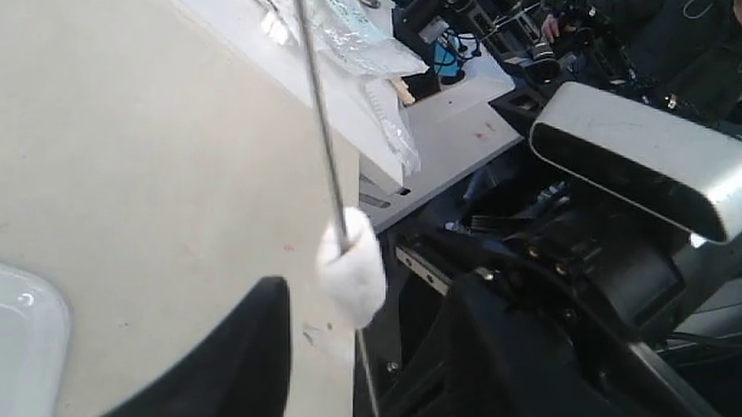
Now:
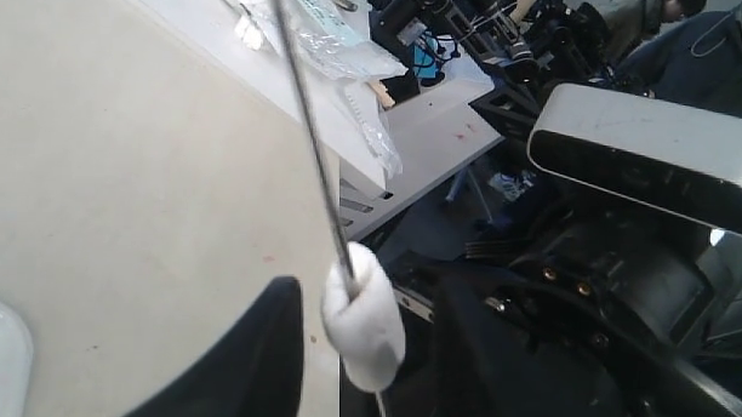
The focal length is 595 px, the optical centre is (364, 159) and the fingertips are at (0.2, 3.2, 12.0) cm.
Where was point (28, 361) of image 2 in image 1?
[66, 334]
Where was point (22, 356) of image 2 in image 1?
[61, 330]
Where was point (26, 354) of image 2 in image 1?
[64, 328]
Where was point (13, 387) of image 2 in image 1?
[52, 357]
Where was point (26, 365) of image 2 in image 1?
[64, 338]
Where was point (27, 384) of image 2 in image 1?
[65, 355]
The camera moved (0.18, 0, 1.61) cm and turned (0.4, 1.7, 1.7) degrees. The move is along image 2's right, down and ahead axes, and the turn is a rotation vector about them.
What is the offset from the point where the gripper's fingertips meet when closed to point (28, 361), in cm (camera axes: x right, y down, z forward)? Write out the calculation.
In image 1: (66, 334)
Lens distortion: small
Corrected for the turn = (66, 334) rotated by (-0.4, -1.7, -1.7) degrees = (48, 350)
Parallax in x = 48 - 28 = 20 px
Pixels from centre = 48 - 364 = -316 px
Depth = (focal length * move right - pixels from centre * move ahead) / parallax = (595 * 0.18 - (-316) * 1.61) / 20 = (107.1 - (-508.76)) / 20 = 615.86 / 20 = 30.8 cm
Right of the camera ~ -17.2 cm
Down from the camera ~ 10.3 cm
From the fingertips = (right, down, depth) - fingertips = (-17.2, 10.3, 30.8) - (0.2, 3.2, 12.0) = (-17.4, 7.1, 18.8) cm
Between the fingers? no
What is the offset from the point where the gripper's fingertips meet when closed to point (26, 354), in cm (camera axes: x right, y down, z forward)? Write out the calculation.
In image 1: (64, 328)
Lens distortion: small
Corrected for the turn = (64, 328) rotated by (-0.4, -1.7, -1.7) degrees = (46, 344)
Parallax in x = 46 - 26 = 20 px
Pixels from centre = 46 - 364 = -318 px
Depth = (focal length * move right - pixels from centre * move ahead) / parallax = (595 * 0.18 - (-318) * 1.61) / 20 = (107.1 - (-511.98)) / 20 = 619.08 / 20 = 31.0 cm
Right of the camera ~ -17.4 cm
Down from the camera ~ 10.0 cm
From the fingertips = (right, down, depth) - fingertips = (-17.4, 10.0, 31.0) - (0.2, 3.2, 12.0) = (-17.6, 6.8, 19.0) cm
Between the fingers? no
